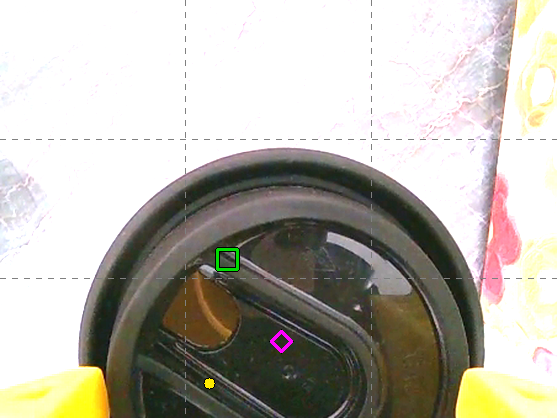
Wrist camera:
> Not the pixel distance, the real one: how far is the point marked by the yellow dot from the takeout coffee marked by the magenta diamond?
The point marked by the yellow dot and the takeout coffee marked by the magenta diamond are 1.6 cm apart.
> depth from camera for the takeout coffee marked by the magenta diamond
Along the camera's viewing axis, the takeout coffee marked by the magenta diamond is 9.6 cm out.
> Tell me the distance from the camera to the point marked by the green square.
The distance between the lens and the point marked by the green square is 9.1 cm.
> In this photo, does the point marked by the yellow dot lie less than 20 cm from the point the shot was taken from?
Yes.
